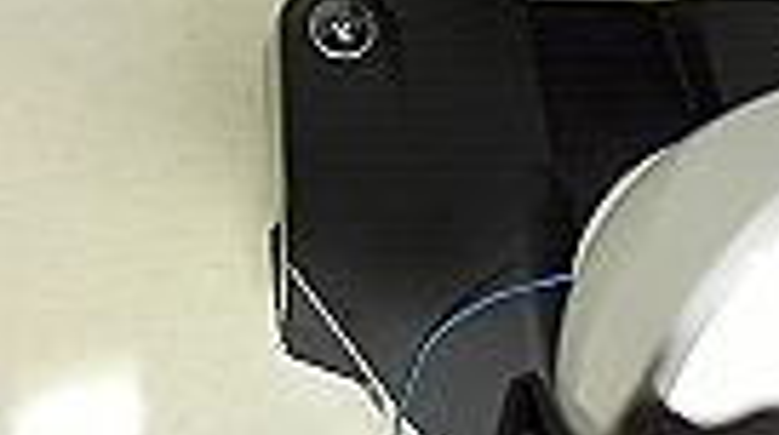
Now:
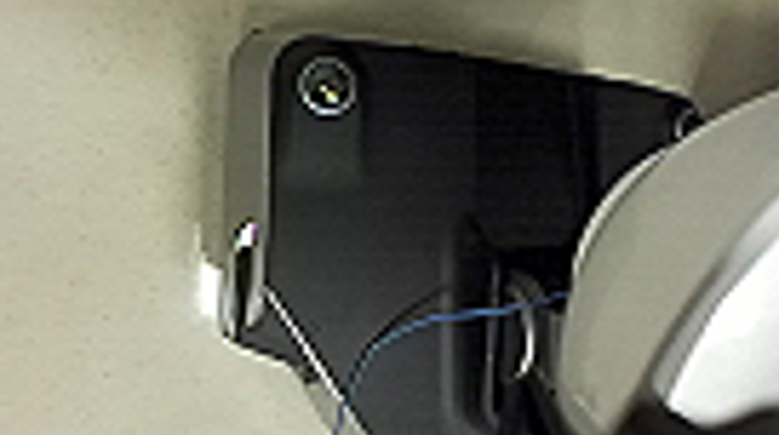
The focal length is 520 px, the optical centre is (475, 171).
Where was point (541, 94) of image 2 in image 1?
[623, 24]
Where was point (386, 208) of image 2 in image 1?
[431, 164]
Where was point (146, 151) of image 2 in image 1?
[218, 178]
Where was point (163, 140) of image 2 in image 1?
[233, 164]
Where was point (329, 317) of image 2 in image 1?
[371, 303]
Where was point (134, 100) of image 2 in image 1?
[203, 128]
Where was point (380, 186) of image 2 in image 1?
[420, 137]
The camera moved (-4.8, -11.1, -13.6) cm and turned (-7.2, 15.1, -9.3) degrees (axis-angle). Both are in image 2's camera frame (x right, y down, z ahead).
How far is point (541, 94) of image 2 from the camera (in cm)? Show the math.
Same point in image 1: (623, 24)
Lens distortion: small
Without the rotation = (623, 24) rotated by (7.2, -15.1, 9.3) degrees = (512, -26)
Parallax in y = -26 - 94 = -120 px
Pixels from centre = -26 - 171 = -197 px
Depth = (focal length * move down - pixels from centre * move ahead) / parallax = (520 * (-11.1) - (-197) * (-13.6)) / (-120) = (-5772 - 2679.2) / (-120) = -8451.2 / (-120) = 70.4 cm
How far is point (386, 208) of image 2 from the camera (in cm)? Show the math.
Same point in image 1: (431, 164)
Lens distortion: small
Without the rotation = (431, 164) rotated by (7.2, -15.1, 9.3) degrees = (293, 76)
Parallax in y = 76 - 208 = -132 px
Pixels from centre = 76 - 171 = -95 px
Depth = (focal length * move down - pixels from centre * move ahead) / parallax = (520 * (-11.1) - (-95) * (-13.6)) / (-132) = (-5772 - 1292) / (-132) = -7064 / (-132) = 53.5 cm
